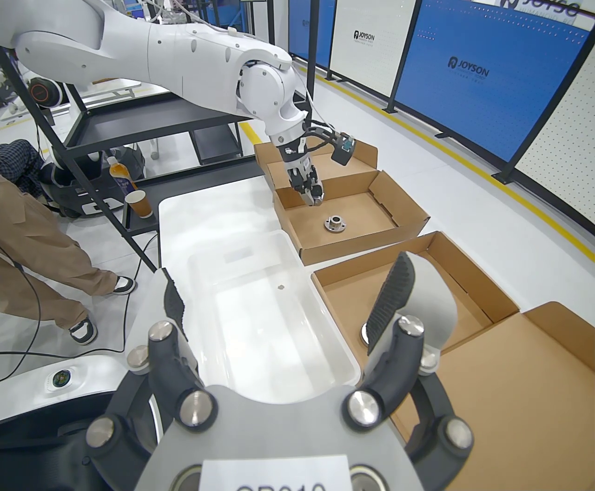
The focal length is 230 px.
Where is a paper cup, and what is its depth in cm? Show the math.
Location: (138, 204)
Edges: (133, 191), (144, 218)
Apparent span = √((144 − 133)² + (218 − 191)²) = 29 px
Physical span ≈ 11.3 cm
Distance = focal length × physical span ÷ apparent span = 230 × 11.3 ÷ 29 = 89.6 cm
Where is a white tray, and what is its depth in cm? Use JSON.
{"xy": [222, 320], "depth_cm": 42.1}
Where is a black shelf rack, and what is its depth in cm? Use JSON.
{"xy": [138, 121], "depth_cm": 74.2}
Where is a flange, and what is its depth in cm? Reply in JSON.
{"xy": [335, 224], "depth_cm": 56.2}
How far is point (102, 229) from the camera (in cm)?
139.6
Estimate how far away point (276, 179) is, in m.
0.681
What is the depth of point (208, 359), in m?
0.375
